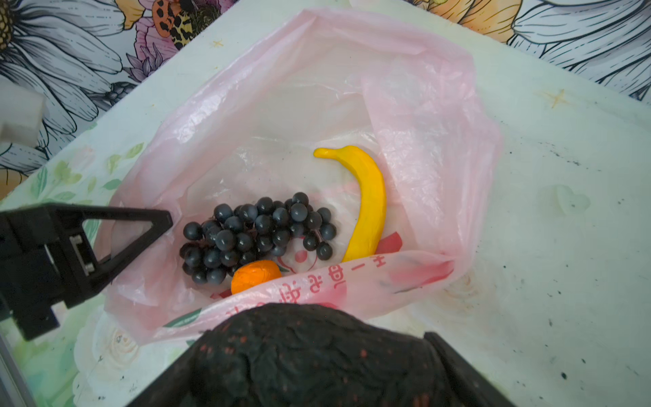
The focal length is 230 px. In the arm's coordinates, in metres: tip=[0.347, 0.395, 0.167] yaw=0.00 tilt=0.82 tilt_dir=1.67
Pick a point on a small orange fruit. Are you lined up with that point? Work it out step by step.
Small orange fruit: pixel (255, 275)
Going straight down, the gripper lands at: (316, 346)
Gap right in the image ≈ -0.068 m
Gap up in the image ≈ 0.040 m
Image right, in the arm's axes = (cos(yaw), sin(yaw)) = (cos(0.00), sin(0.00)) = (1.000, 0.000)
Image up, in the arm's axes = (-sin(yaw), cos(yaw)) = (0.000, 1.000)
Move = gap right × image right + gap up × image up = -0.068 × (1.000, 0.000) + 0.040 × (0.000, 1.000) = (-0.068, 0.040) m
Goal = tip + move = (0.347, 0.395) + (-0.068, 0.040) = (0.279, 0.435) m
Length of the move = √((-0.068)² + 0.040²) = 0.079 m
Lined up (within 0.02 m)? 0.079 ≥ 0.02, so no
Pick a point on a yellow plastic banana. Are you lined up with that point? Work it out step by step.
Yellow plastic banana: pixel (370, 197)
Going straight down, the gripper lands at: (316, 346)
Gap right in the image ≈ 0.046 m
Gap up in the image ≈ 0.117 m
Image right, in the arm's axes = (cos(yaw), sin(yaw)) = (cos(0.00), sin(0.00)) = (1.000, 0.000)
Image up, in the arm's axes = (-sin(yaw), cos(yaw)) = (0.000, 1.000)
Move = gap right × image right + gap up × image up = 0.046 × (1.000, 0.000) + 0.117 × (0.000, 1.000) = (0.046, 0.117) m
Goal = tip + move = (0.347, 0.395) + (0.046, 0.117) = (0.393, 0.512) m
Length of the move = √(0.046² + 0.117²) = 0.126 m
Lined up (within 0.02 m)? 0.126 ≥ 0.02, so no
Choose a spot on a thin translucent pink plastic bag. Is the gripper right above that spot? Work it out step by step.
Thin translucent pink plastic bag: pixel (422, 105)
Going straight down, the gripper lands at: (316, 346)
Gap right in the image ≈ 0.089 m
Gap up in the image ≈ 0.170 m
Image right, in the arm's axes = (cos(yaw), sin(yaw)) = (cos(0.00), sin(0.00)) = (1.000, 0.000)
Image up, in the arm's axes = (-sin(yaw), cos(yaw)) = (0.000, 1.000)
Move = gap right × image right + gap up × image up = 0.089 × (1.000, 0.000) + 0.170 × (0.000, 1.000) = (0.089, 0.170) m
Goal = tip + move = (0.347, 0.395) + (0.089, 0.170) = (0.436, 0.565) m
Length of the move = √(0.089² + 0.170²) = 0.192 m
Lined up (within 0.02 m)? 0.192 ≥ 0.02, so no
